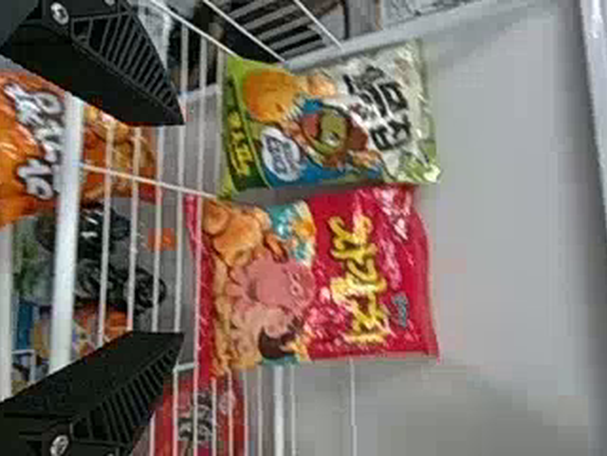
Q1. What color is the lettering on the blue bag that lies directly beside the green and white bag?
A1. That bag is red, with yellow lettering.

Q2. depth check: the orange snack bag at column 21, row 151 vs the surface at column 116, row 198, which is farther
A2. The surface at column 116, row 198 is further away.

Q3. Tell me the distance between the camera and the surface at column 423, row 190. I need it in mm.
A3. Estimated at 432 mm.

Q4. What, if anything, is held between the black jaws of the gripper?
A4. Nothing

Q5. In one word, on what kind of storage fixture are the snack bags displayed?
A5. Rack

